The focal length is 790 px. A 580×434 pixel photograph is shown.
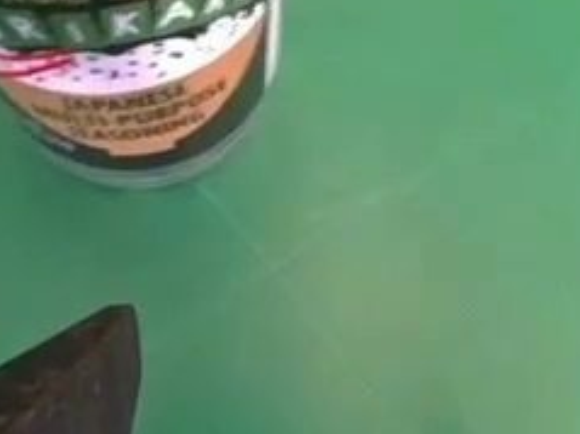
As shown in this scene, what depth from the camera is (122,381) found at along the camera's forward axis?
0.316ft

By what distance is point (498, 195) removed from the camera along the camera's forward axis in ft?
0.564

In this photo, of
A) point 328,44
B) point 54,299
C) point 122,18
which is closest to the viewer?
point 122,18

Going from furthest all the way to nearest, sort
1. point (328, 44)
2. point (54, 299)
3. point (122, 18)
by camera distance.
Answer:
1. point (328, 44)
2. point (54, 299)
3. point (122, 18)

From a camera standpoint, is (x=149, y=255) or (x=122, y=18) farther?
(x=149, y=255)

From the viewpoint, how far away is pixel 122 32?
100mm

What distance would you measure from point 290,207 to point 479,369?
52 mm

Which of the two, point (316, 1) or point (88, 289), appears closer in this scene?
point (88, 289)

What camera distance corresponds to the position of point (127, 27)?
9.9 cm

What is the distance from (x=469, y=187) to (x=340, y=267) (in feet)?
0.112

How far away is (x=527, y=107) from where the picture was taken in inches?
7.04

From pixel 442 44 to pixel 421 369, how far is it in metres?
0.075

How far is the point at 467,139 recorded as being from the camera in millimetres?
175

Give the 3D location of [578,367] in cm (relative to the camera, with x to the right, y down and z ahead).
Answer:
(6.0, 3.1, 16.2)

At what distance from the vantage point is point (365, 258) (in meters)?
0.166

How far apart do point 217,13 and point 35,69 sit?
2.6cm

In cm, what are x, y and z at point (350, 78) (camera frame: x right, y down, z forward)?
(1.4, -3.1, 17.8)

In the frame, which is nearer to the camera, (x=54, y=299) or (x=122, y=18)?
(x=122, y=18)

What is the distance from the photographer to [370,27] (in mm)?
182

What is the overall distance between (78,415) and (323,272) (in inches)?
3.44

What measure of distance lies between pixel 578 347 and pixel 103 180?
0.343 ft

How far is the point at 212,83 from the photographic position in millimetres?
124

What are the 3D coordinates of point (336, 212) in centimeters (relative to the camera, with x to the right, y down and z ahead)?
(1.0, -0.1, 16.9)
